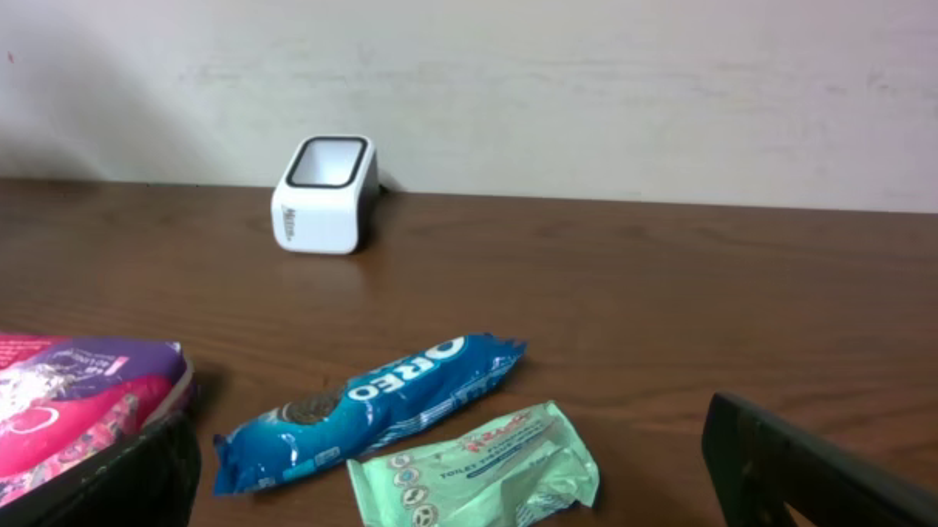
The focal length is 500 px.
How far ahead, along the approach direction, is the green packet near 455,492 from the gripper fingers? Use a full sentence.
In the gripper's forward direction, the gap from the tips to the green packet near 455,492 measures 3.9 inches.
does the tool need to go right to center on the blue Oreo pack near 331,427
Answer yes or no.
No
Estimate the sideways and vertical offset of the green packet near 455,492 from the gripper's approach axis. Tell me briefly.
Move 0.3 inches to the right and 4.9 inches down.
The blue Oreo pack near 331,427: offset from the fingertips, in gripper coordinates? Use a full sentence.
Move the gripper 2.4 inches to the left, 4.9 inches down and 5.5 inches forward.
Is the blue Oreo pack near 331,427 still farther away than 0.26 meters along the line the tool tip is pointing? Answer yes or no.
No
